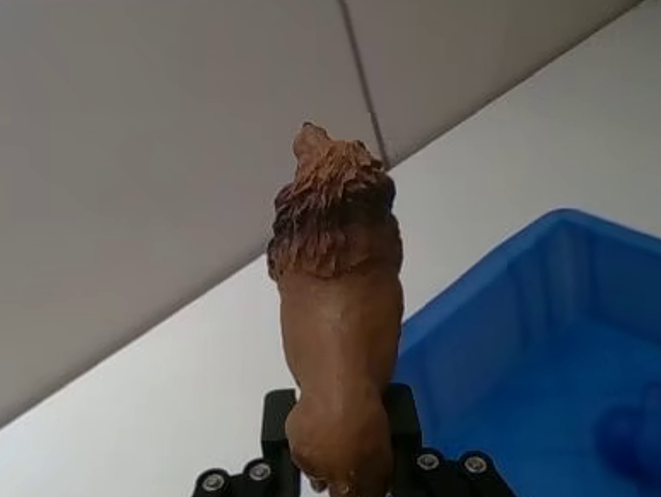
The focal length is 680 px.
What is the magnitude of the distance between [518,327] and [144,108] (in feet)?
0.906

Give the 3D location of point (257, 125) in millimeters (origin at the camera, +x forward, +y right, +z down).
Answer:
(506, -56, -94)

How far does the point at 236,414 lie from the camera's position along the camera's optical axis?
16.09 inches

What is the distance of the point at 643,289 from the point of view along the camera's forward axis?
34.8 cm

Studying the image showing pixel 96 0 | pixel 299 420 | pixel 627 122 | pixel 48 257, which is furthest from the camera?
pixel 627 122

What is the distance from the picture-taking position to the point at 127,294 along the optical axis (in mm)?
483

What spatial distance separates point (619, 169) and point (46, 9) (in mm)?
416

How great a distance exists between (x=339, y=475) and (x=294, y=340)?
0.032m

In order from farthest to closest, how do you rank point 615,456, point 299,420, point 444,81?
point 444,81 → point 615,456 → point 299,420

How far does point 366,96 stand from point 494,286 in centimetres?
27.1

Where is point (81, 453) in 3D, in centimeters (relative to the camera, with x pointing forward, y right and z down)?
(41.1, -14.9, 12.2)

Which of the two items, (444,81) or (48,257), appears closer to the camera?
(48,257)

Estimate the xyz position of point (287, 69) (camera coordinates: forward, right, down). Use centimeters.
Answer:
(50.7, -3.3, -13.8)

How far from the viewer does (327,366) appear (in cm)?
15.7

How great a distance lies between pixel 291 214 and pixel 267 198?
1.226 feet

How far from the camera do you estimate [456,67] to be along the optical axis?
61.7 centimetres

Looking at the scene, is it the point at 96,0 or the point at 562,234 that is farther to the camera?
the point at 96,0

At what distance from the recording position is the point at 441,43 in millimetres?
597

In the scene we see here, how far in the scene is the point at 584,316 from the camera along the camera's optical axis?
1.282 ft

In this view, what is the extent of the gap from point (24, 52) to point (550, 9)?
1.680ft

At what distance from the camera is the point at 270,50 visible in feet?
1.615

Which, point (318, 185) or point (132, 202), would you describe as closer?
point (318, 185)

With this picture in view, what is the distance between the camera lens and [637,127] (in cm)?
54.9
